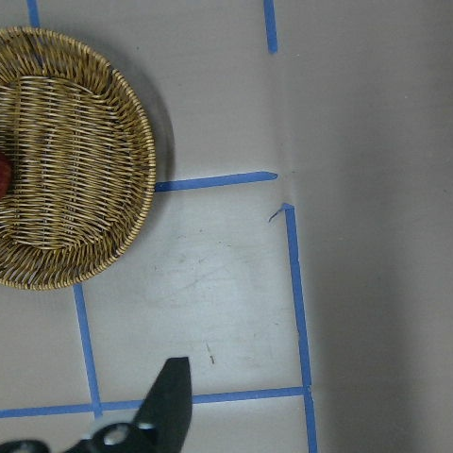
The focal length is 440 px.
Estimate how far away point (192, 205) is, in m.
0.46
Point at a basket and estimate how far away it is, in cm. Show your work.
Location: (65, 117)
Endpoints: (64, 36), (64, 286)
Size in pixels = 286 - 36 = 250 px
True size ≈ 23.5 cm
Depth = focal length * true size / size in pixels = 440 * 23.5 / 250 = 41.4 cm
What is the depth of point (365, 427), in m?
0.48
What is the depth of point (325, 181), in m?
0.45
